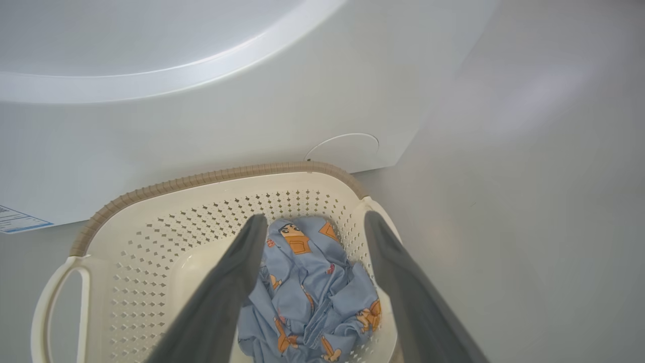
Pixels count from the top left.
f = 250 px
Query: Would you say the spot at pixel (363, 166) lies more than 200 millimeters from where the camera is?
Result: Yep.
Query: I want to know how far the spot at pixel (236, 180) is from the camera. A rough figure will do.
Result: About 28 centimeters.
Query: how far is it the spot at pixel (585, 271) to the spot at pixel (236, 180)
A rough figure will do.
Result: About 56 centimeters.
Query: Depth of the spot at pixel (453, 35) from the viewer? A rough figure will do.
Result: About 21 centimeters.
